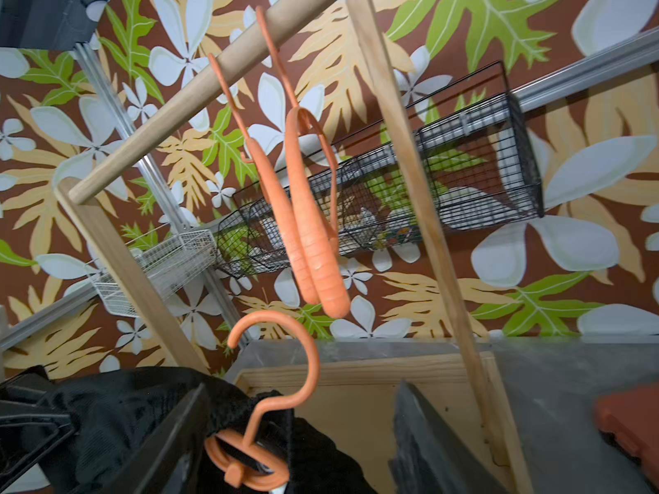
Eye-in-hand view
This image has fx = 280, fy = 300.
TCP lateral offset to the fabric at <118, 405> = 13.1 cm left
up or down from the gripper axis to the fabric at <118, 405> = down
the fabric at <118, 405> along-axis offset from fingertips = 6.7 cm
